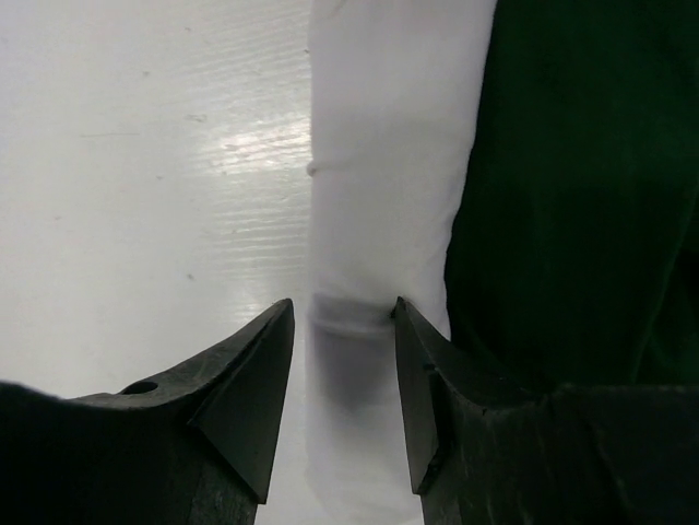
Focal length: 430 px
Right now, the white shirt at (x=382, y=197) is 51 millimetres from the gripper tips.
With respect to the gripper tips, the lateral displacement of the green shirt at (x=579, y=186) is 89 millimetres to the right.
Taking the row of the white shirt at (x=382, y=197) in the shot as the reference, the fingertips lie below it.
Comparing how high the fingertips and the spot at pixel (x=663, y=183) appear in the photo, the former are lower.
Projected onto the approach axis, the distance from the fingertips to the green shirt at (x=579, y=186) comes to 45 millimetres.
